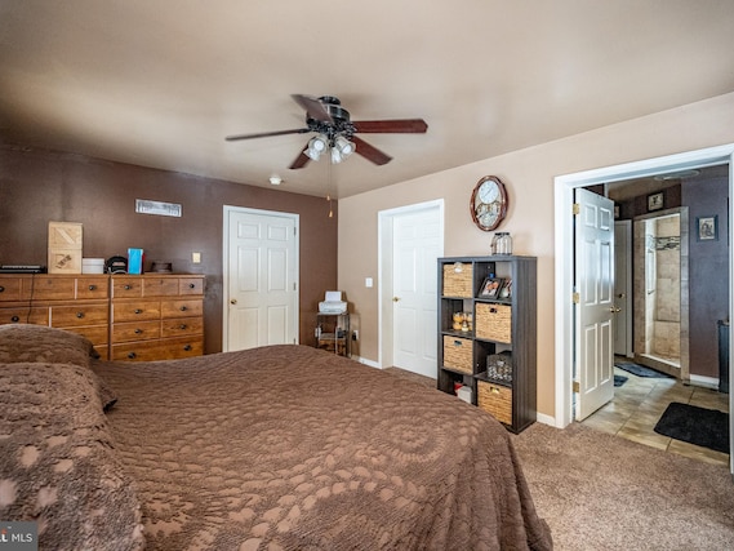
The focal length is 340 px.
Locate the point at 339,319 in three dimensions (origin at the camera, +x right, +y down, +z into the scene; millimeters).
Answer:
(-394, 631, 4818)

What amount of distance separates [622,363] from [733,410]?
314cm

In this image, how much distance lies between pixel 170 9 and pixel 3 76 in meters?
1.30

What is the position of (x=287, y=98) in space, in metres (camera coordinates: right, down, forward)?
(-0.51, -1.12, 2.12)

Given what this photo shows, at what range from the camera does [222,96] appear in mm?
2087

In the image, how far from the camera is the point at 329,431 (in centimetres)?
112

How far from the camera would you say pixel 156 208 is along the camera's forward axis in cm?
358

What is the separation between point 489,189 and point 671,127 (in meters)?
1.29

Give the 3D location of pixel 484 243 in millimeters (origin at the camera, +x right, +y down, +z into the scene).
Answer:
(1151, -317, 3316)

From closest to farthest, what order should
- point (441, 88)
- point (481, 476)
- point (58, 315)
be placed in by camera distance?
point (481, 476) < point (441, 88) < point (58, 315)

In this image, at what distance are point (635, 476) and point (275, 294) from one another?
387 centimetres

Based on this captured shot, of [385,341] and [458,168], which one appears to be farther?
[385,341]

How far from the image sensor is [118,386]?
1.49 metres

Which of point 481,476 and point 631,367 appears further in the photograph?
point 631,367

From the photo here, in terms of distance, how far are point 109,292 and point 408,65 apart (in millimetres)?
2991

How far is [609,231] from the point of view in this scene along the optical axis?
336 centimetres

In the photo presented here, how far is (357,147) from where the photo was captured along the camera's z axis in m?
2.24

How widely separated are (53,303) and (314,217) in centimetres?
300

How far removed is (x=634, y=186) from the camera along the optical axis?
4701 millimetres

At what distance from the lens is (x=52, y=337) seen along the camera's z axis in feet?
4.59

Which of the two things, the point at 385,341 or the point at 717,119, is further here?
the point at 385,341

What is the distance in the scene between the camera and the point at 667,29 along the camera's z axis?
60.3 inches

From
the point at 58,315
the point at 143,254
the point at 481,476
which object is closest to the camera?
the point at 481,476
